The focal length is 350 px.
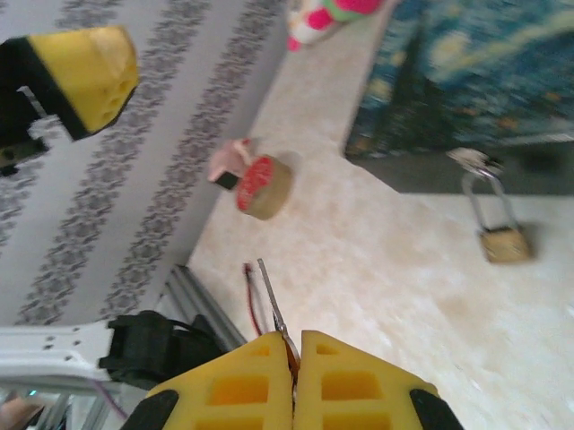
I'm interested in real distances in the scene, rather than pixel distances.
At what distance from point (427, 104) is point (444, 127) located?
0.102 ft

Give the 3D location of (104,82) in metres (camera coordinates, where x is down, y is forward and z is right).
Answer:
(-0.076, 0.196, -0.102)

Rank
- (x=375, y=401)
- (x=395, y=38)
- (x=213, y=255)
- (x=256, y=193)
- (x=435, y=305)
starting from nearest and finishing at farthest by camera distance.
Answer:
(x=375, y=401)
(x=435, y=305)
(x=395, y=38)
(x=256, y=193)
(x=213, y=255)

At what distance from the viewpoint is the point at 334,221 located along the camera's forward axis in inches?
16.94

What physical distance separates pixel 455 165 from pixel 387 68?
0.12m

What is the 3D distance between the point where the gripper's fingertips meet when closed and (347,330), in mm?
280

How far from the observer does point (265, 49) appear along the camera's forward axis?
780 mm

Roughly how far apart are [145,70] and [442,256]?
0.63 meters

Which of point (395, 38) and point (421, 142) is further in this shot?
point (395, 38)

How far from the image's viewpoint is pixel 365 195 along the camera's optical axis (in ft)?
1.33

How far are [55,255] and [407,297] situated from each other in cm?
64.7

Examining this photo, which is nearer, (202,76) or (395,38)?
(395,38)

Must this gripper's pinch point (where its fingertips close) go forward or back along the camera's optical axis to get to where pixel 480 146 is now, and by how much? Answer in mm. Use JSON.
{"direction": "forward", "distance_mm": 129}

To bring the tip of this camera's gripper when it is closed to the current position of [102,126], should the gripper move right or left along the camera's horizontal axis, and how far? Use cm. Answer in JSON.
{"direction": "left", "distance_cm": 11.5}

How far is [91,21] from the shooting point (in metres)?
0.61

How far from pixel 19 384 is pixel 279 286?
54.3cm

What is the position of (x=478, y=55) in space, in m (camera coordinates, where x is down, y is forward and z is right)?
(-0.115, 0.247, 0.135)

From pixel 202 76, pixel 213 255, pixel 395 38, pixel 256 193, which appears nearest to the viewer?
pixel 395 38

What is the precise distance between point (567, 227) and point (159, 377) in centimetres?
44.0

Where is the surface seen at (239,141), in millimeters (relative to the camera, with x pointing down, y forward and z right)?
(-146, 664, -90)

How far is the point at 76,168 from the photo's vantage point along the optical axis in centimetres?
65.1

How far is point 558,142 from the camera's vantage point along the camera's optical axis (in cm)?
18.9

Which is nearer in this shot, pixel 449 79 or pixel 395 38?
pixel 449 79

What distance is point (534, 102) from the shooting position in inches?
7.99

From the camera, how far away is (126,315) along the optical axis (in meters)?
0.45

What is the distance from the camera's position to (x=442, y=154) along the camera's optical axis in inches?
9.70

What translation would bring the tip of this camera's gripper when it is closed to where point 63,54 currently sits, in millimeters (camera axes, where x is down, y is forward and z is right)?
(-126, 99, -124)
